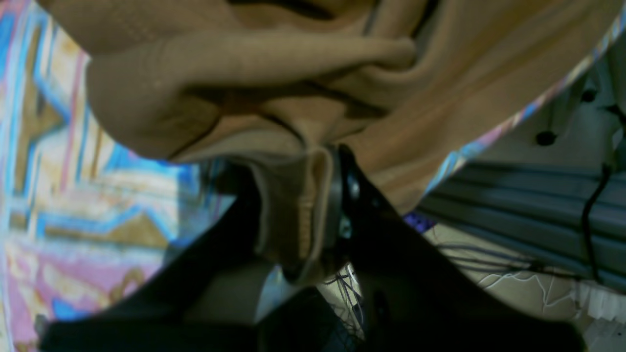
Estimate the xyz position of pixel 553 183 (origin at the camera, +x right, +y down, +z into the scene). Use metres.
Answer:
(0.199, 0.004, 0.221)

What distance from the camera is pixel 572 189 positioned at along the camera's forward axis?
8.14 inches

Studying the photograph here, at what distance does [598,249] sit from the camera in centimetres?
18.5

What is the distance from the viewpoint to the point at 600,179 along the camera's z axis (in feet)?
0.654

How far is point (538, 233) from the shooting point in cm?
22.0

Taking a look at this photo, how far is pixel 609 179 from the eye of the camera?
0.636 feet

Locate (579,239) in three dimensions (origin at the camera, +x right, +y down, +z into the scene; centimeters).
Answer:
(19.5, 4.6, 19.5)

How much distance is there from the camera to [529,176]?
0.241 metres

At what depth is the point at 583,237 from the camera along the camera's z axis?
0.630 feet

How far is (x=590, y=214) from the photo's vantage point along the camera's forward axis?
7.47 inches

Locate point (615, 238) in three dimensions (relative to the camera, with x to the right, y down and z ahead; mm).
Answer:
(202, 41, 176)

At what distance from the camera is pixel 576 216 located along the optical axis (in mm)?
196
